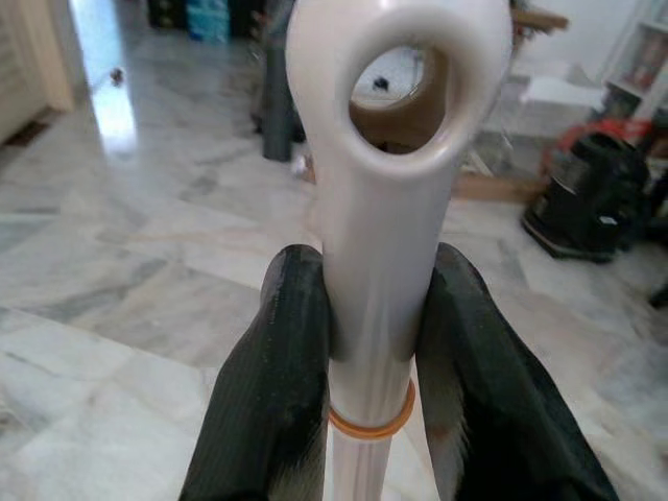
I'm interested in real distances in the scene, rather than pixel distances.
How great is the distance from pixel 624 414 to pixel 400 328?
48.70 inches

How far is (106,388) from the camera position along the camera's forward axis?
907mm

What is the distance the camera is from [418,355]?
0.09m

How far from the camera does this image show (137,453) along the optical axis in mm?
824

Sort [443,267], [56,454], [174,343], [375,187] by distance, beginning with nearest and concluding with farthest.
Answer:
[375,187] → [443,267] → [56,454] → [174,343]

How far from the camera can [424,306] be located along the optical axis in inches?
3.32

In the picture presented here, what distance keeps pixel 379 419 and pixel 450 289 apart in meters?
0.05

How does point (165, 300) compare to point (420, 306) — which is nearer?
point (420, 306)

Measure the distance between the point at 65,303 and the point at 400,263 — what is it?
121.9 cm

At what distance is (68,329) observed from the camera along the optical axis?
1003 millimetres

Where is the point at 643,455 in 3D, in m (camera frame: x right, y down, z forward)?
(0.680, 0.463, 0.959)

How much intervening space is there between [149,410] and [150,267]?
448 millimetres

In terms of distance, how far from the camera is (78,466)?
797mm

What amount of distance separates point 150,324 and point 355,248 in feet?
3.61

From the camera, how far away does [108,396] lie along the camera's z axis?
89.6cm

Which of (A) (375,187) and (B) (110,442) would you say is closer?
(A) (375,187)

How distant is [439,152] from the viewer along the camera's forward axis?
0.208ft

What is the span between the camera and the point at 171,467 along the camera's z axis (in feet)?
2.67

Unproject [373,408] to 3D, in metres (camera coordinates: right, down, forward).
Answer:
(0.008, 0.038, 0.103)

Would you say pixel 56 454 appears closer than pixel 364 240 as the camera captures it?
No

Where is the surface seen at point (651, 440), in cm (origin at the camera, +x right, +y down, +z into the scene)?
(72.4, 44.5, 99.3)

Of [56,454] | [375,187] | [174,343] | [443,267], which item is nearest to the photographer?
[375,187]

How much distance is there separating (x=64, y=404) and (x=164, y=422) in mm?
210
